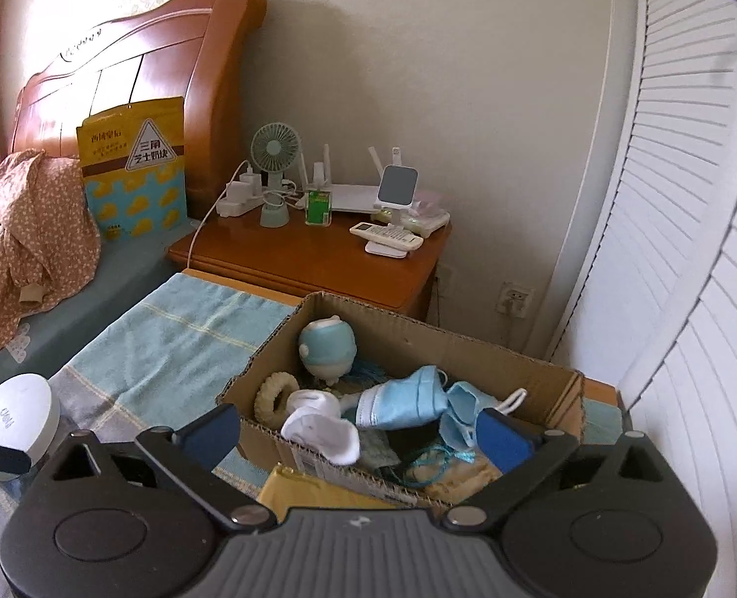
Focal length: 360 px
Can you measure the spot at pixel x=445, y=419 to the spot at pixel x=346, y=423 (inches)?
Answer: The spot at pixel x=445, y=419 and the spot at pixel x=346, y=423 sit about 2.7 in from each other.
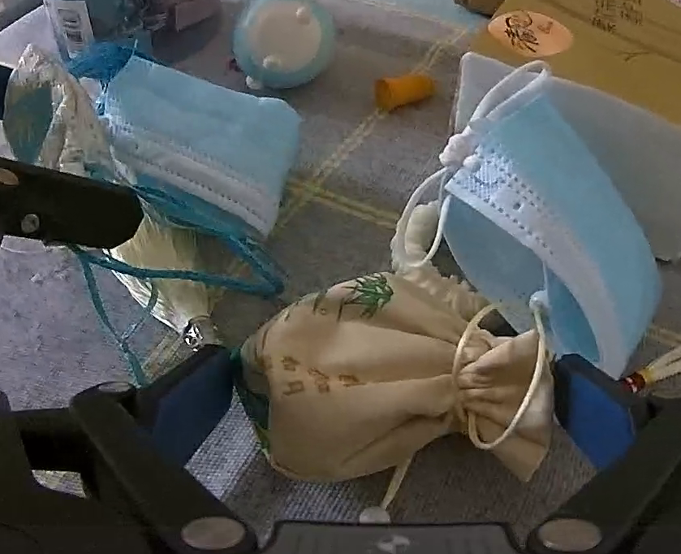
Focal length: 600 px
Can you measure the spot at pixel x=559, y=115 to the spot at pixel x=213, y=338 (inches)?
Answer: The spot at pixel x=559, y=115 and the spot at pixel x=213, y=338 sit about 4.9 in from each other.
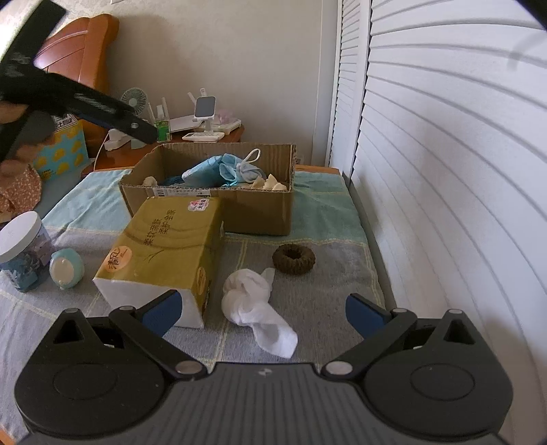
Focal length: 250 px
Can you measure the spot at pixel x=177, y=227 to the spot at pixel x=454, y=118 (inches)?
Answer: The spot at pixel x=177, y=227 and the spot at pixel x=454, y=118 sit about 10.1 in from each other.
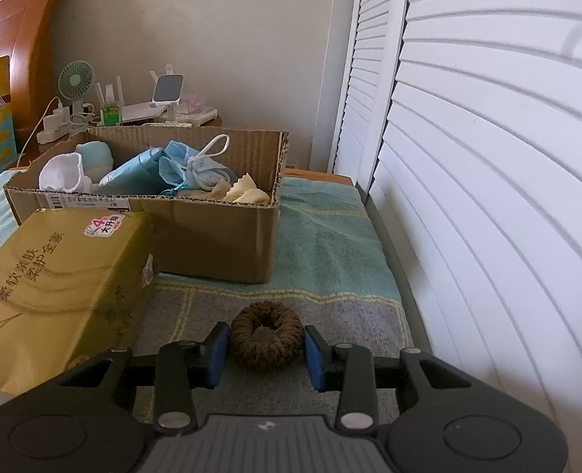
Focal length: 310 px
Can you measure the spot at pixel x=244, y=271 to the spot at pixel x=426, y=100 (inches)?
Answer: The spot at pixel x=244, y=271 and the spot at pixel x=426, y=100 sit about 8.3 in from each other.
